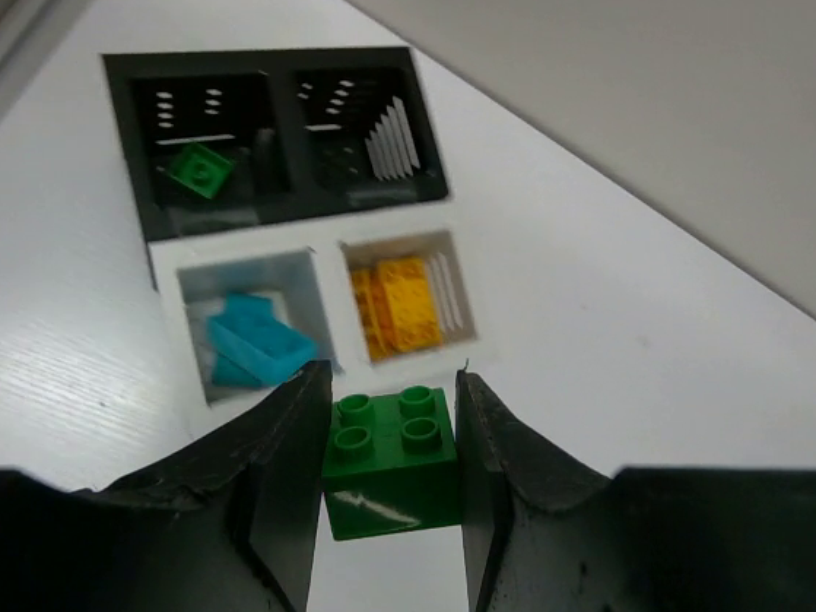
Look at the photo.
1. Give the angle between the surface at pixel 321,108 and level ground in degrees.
87
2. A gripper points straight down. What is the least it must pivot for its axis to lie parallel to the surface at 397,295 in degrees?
88
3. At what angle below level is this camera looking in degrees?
66
